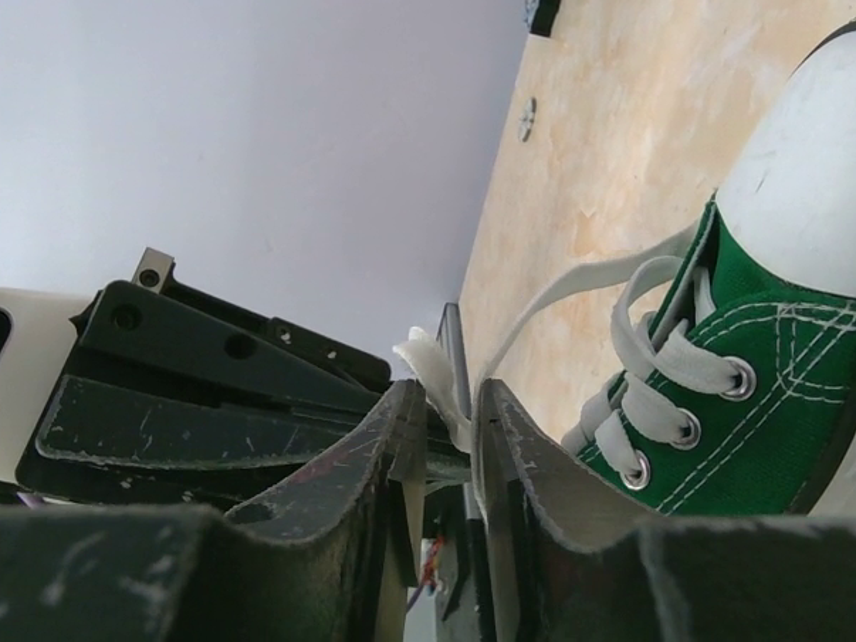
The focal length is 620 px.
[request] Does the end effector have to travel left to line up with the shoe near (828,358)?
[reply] no
